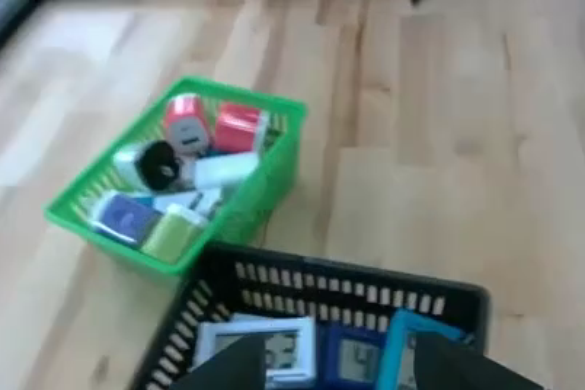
How much left-right adjustment before the fingers are lined up with the black basket seen at x=243, y=278, in millimeters? Use signs: + is left. 44
How much lateral travel brings the tool tip in line with the green basket seen at x=243, y=213, in millimeters? Positive means left. 47
